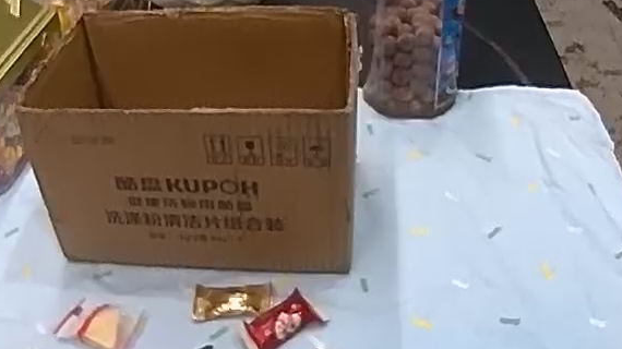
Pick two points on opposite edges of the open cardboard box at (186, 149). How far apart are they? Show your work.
Physical span ≈ 21.0 cm
Edge pixels: (184, 267), (190, 9)
Span in pixels = sqrt((190 - 184)^2 + (267 - 9)^2) = 258 px
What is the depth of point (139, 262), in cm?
51.6
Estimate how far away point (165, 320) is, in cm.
48.0
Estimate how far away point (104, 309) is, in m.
0.476
